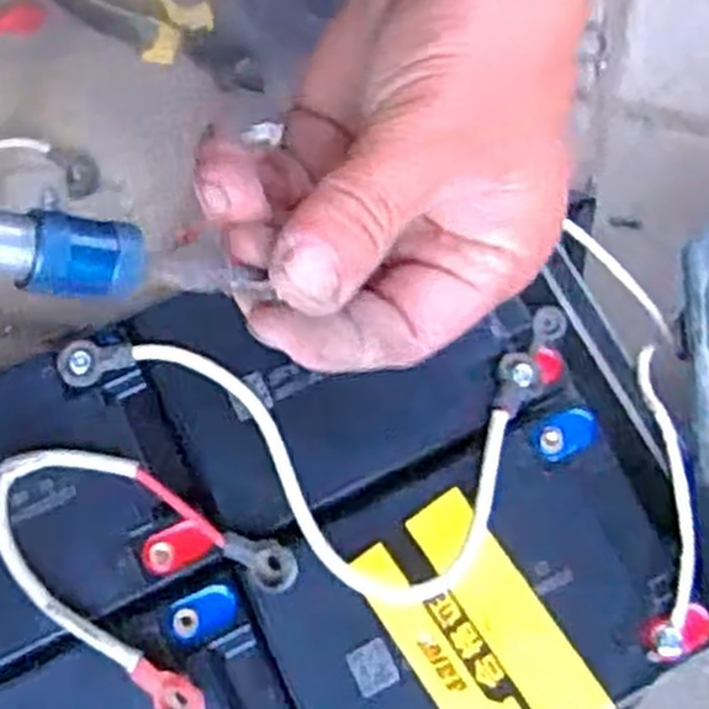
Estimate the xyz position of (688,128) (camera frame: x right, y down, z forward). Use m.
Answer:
(0.185, -0.128, 0.562)

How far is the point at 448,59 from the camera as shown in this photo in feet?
0.743

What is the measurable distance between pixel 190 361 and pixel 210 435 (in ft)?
0.094

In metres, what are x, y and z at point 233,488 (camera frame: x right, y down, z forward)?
(-0.046, 0.049, 0.367)

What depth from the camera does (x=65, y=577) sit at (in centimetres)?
35.0

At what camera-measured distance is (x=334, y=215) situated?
224 millimetres

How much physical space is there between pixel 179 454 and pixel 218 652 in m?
0.070

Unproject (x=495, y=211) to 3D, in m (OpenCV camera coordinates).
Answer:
(0.034, -0.036, 0.242)

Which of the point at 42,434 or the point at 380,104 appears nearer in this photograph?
the point at 380,104

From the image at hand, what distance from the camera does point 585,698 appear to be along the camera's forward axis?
0.375m

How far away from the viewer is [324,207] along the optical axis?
0.738 feet

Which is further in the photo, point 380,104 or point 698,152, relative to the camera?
point 698,152

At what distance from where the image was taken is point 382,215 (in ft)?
0.745

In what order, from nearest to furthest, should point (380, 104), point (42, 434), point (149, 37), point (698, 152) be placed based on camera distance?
1. point (380, 104)
2. point (42, 434)
3. point (149, 37)
4. point (698, 152)

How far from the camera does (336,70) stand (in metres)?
0.264

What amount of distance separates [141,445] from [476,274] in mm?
175

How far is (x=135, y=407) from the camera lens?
374mm

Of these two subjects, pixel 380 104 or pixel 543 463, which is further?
pixel 543 463

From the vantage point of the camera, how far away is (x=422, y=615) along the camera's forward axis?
37.1cm

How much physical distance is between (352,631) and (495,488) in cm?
7.3

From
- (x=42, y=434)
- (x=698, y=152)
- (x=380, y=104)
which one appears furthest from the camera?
(x=698, y=152)

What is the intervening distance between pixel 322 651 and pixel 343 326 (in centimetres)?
17.0

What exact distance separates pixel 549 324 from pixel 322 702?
162 mm
